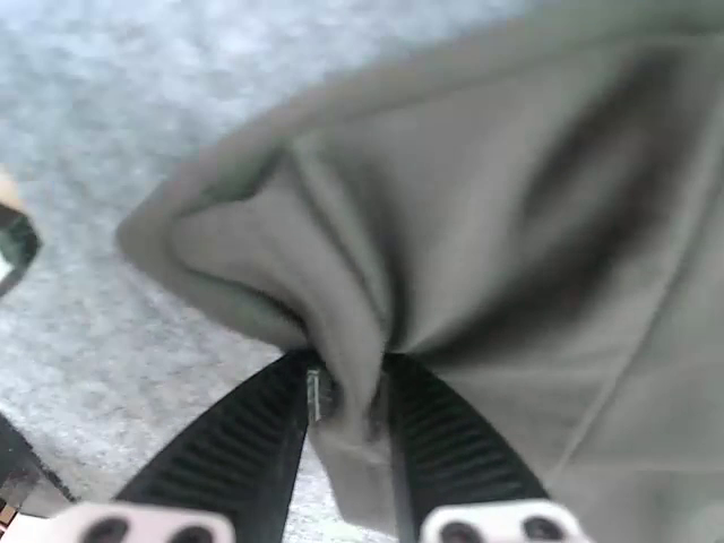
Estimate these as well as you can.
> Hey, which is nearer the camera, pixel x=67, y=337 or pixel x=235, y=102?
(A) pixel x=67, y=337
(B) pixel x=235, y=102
B
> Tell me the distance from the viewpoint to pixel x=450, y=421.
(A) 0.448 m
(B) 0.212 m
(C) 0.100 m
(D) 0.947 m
C
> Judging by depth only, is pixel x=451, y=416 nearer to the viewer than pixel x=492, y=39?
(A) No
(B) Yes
A
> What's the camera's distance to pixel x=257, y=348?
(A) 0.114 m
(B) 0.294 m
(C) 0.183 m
A
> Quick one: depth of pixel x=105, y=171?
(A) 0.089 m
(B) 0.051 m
A
